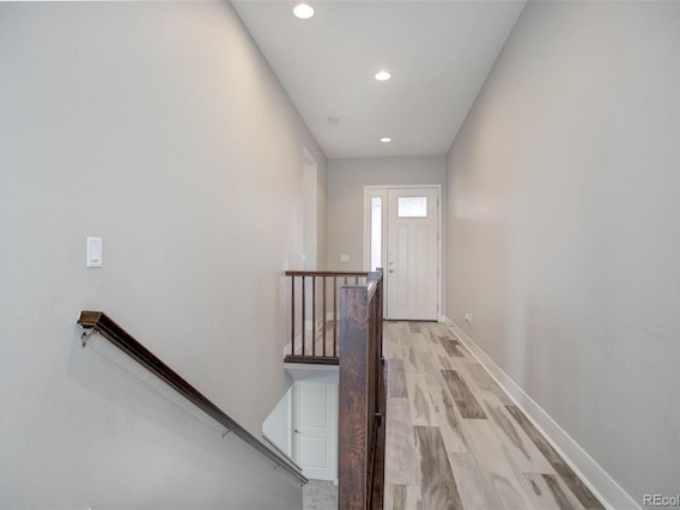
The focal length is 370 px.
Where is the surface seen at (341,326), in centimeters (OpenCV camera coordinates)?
(0, 21, 108)

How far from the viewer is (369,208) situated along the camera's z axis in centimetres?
641

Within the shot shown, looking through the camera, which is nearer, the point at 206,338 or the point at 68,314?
the point at 68,314

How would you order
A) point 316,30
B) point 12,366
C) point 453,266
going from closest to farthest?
point 12,366
point 316,30
point 453,266

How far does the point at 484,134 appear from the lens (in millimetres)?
3740

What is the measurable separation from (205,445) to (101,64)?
1.97 m

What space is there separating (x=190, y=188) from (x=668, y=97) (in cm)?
216

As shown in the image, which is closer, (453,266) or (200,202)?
(200,202)

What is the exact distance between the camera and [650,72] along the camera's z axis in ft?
4.59

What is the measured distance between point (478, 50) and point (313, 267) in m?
3.46

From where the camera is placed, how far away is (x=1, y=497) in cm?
109

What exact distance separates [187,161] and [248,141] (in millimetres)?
972

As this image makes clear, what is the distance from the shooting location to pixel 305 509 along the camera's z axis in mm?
4931

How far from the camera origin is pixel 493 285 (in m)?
3.45

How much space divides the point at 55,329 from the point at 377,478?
4.84 ft

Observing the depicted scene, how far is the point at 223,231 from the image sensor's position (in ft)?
8.27

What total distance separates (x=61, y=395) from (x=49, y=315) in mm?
277

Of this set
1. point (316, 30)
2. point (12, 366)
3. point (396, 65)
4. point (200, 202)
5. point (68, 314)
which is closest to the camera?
point (12, 366)

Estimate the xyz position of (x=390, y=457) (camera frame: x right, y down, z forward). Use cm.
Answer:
(28, 113, 207)

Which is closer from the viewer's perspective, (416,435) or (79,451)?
(79,451)

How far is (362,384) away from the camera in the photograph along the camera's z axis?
1087mm

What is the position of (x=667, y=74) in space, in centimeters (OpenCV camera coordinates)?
(115, -63, 132)

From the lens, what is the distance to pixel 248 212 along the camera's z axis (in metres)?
2.98
